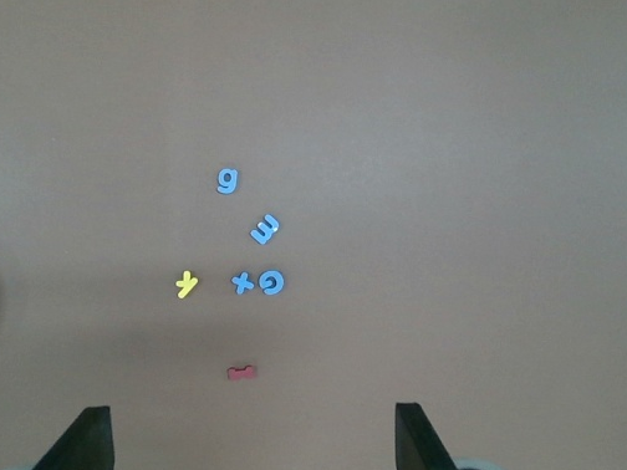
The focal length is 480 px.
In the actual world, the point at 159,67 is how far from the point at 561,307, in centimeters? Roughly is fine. 63
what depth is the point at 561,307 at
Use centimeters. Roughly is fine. 68
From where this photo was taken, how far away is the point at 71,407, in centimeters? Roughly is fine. 63
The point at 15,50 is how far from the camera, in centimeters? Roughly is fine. 60
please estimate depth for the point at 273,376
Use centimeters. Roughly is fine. 65
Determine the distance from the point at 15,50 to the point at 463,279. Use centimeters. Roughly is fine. 66
